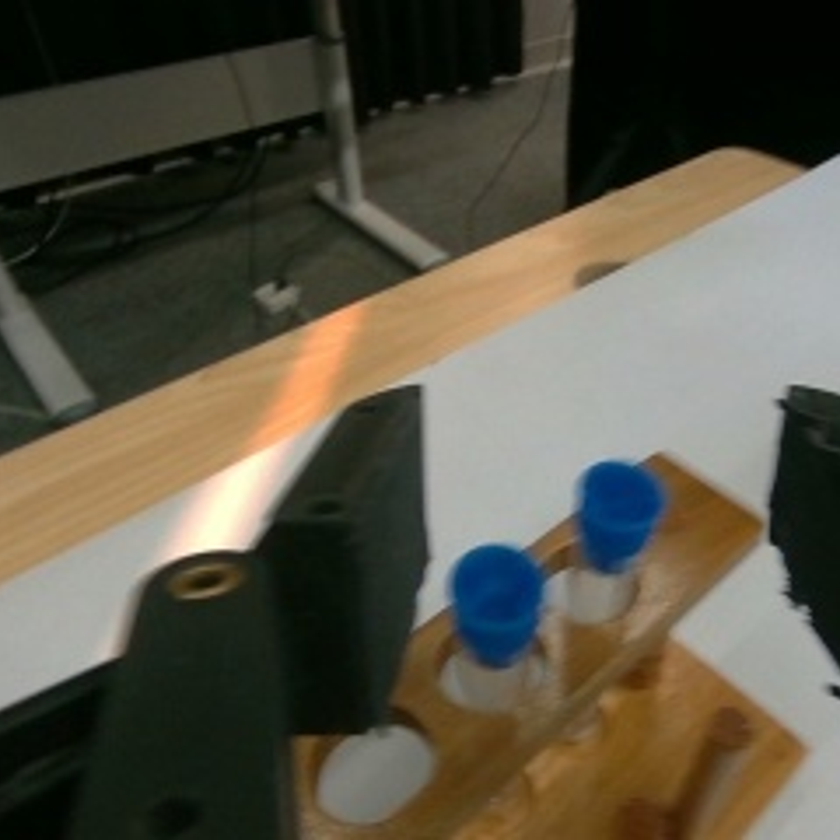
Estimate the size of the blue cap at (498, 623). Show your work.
Actual size ≈ 2.1 cm
Edge pixels: (498, 547), (498, 666)
Size in pixels = 666 − 547 = 119 px
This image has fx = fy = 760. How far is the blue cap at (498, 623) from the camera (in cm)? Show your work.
Distance = focal length × actual size ÷ size in pixels = 760 × 2.1 ÷ 119 = 13.4 cm
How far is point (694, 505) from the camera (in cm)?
18.9
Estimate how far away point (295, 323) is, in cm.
148.0
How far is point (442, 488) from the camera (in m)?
0.309
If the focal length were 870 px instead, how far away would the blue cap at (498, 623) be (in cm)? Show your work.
Distance = focal length × actual size ÷ size in pixels = 870 × 2.1 ÷ 119 = 15.4 cm
